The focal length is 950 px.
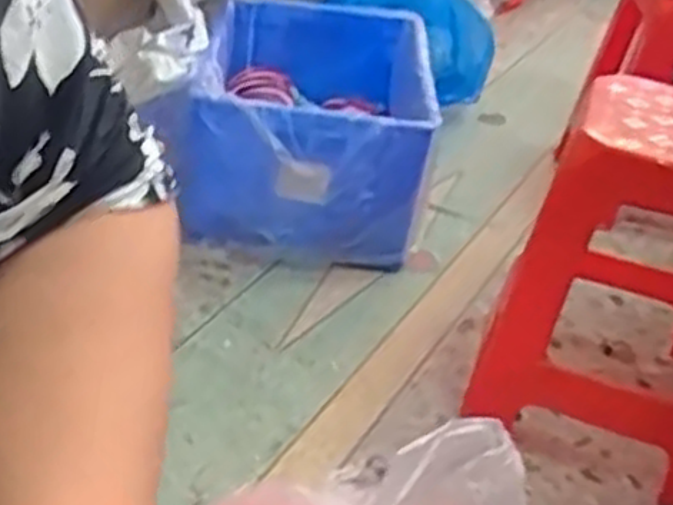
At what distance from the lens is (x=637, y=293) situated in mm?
1683

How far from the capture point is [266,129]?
1502 millimetres

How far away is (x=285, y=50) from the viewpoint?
6.335 feet

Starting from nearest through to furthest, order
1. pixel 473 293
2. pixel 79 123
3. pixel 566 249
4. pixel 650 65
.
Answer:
pixel 79 123 < pixel 566 249 < pixel 473 293 < pixel 650 65

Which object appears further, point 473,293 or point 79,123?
point 473,293

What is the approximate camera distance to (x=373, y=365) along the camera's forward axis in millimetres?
1455

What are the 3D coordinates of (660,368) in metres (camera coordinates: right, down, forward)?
(0.531, 0.190, 1.625)

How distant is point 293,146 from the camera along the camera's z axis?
1519 millimetres

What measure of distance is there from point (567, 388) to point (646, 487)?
17.8cm

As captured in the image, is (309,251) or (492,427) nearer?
(492,427)

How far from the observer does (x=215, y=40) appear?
1.750m

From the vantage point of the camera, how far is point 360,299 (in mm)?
1672

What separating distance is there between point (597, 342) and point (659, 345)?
0.421 feet

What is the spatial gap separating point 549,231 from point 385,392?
1.210 ft

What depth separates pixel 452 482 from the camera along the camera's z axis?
0.811 metres

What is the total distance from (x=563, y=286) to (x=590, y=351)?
5.62 inches

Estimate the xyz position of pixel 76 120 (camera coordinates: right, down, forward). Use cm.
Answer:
(-8.8, -4.5, 31.5)

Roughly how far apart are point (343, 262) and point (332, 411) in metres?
0.367

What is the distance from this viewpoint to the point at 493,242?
5.631ft

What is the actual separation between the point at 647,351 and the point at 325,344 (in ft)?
1.870

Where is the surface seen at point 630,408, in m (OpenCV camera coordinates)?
(0.393, 0.209, 1.322)

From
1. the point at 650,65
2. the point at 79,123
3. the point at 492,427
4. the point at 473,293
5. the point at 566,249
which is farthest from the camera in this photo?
the point at 650,65

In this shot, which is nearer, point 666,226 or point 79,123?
point 79,123
